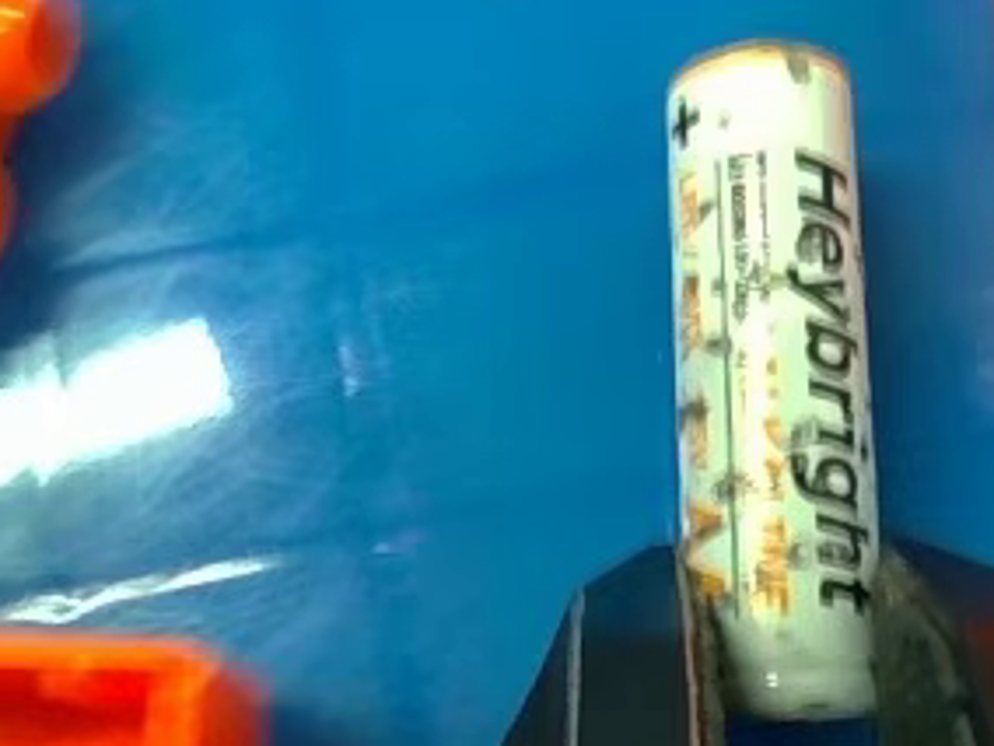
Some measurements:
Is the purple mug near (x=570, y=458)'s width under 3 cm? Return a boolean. No purple mug in this image.
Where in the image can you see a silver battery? (x=771, y=383)
